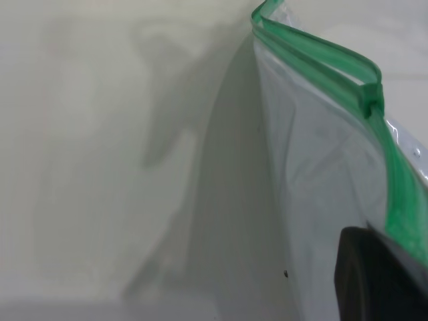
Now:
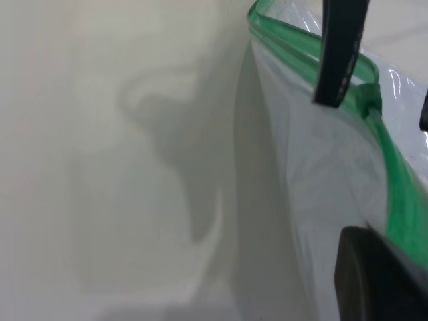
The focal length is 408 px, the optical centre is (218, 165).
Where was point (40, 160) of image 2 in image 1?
[36, 102]
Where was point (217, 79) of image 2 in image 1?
[228, 77]
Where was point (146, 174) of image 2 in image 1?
[139, 145]
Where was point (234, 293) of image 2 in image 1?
[198, 283]
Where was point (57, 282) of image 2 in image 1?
[21, 227]
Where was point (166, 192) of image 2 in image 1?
[155, 168]
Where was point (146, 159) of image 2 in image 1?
[143, 131]
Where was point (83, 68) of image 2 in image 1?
[102, 26]
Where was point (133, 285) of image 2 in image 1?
[100, 250]
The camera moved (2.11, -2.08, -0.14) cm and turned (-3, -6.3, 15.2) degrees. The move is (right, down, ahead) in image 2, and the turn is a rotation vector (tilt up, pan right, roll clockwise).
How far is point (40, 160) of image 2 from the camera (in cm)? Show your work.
In image 1: (36, 102)
Lens distortion: small
Corrected for the turn = (36, 102) rotated by (3, 6.3, -15.2) degrees = (74, 126)
Shift in x = 74 - 40 = 34 px
Pixels from centre = 74 - 218 = -144 px
Depth = (focal length × move right - pixels from centre × move ahead) / shift = (408 × 2.11 - (-144) × (-0.14)) / 34 = (860.88 - 20.16) / 34 = 840.72 / 34 = 24.7 cm
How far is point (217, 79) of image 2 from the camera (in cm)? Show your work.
In image 1: (228, 77)
Lens distortion: small
Corrected for the turn = (228, 77) rotated by (3, 6.3, -15.2) degrees = (246, 49)
Shift in y = 49 - 79 = -30 px
Pixels from centre = 49 - 165 = -116 px
Depth = (focal length × move down - pixels from centre × move ahead) / shift = (408 × (-2.08) - (-116) × (-0.14)) / (-30) = (-848.64 - 16.24) / (-30) = -864.88 / (-30) = 28.8 cm
